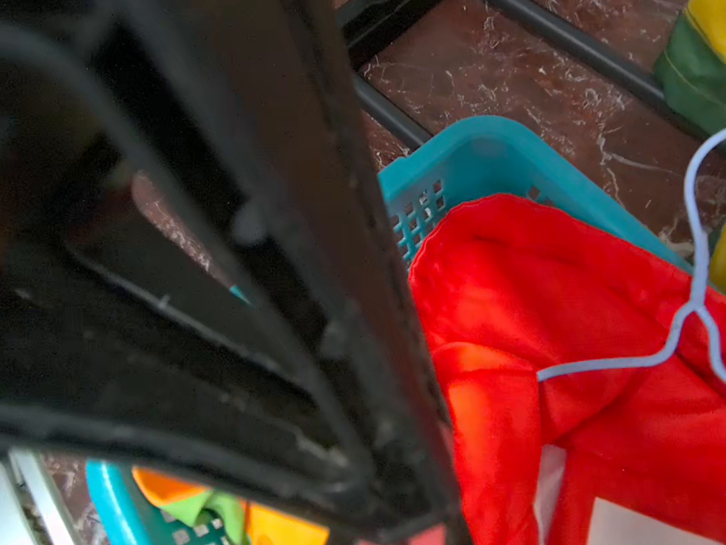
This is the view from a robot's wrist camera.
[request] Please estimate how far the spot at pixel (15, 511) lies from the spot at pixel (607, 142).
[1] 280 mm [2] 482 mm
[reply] 2
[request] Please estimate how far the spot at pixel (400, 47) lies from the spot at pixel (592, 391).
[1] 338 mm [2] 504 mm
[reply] 1
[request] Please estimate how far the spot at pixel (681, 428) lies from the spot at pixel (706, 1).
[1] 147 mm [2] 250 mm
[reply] 2
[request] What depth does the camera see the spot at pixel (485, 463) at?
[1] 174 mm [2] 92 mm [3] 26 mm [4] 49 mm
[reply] 1
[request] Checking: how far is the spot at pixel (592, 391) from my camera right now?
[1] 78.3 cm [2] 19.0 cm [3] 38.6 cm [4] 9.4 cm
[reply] 2
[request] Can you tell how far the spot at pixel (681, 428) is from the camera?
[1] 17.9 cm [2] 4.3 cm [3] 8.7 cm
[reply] 1
